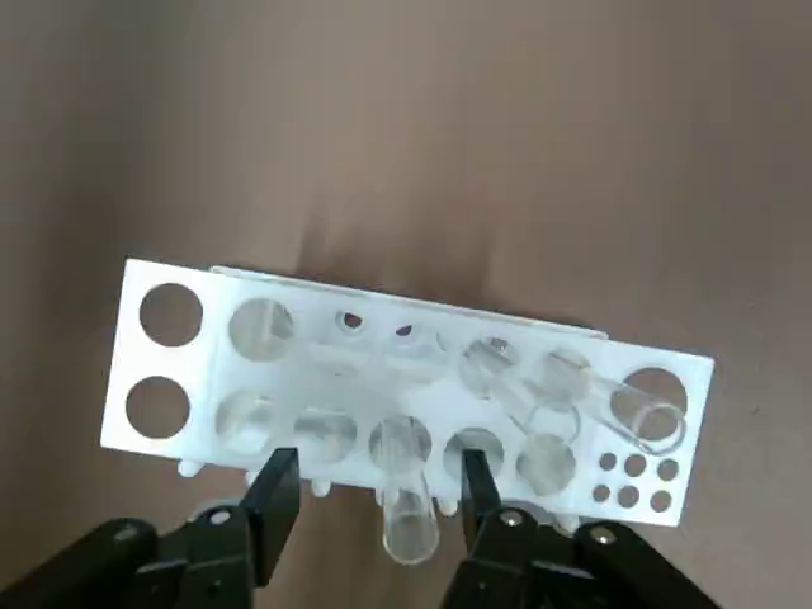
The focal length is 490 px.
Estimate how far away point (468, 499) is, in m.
0.123
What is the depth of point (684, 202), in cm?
28.1
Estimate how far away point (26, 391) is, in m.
0.263
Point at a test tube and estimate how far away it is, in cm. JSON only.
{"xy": [410, 520], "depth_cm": 14.0}
